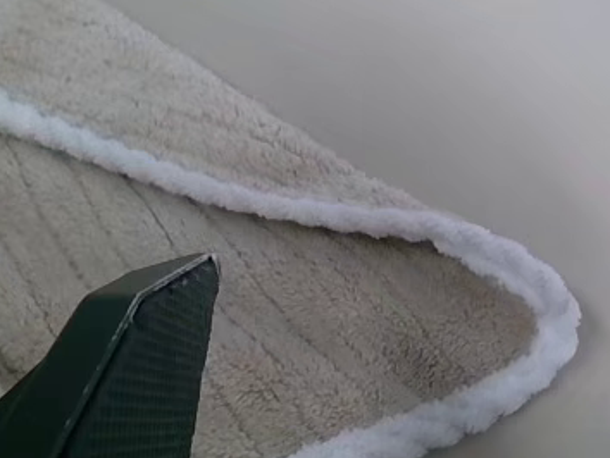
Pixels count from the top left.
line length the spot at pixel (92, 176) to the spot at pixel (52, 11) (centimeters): 8.4
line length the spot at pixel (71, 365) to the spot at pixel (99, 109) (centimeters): 16.2
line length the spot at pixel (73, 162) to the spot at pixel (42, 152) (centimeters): 1.0
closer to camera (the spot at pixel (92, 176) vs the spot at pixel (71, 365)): spot at pixel (71, 365)
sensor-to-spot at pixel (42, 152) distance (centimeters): 20.8
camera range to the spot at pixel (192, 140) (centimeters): 20.3
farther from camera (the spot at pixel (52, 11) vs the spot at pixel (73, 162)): spot at pixel (52, 11)
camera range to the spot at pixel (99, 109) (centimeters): 21.7
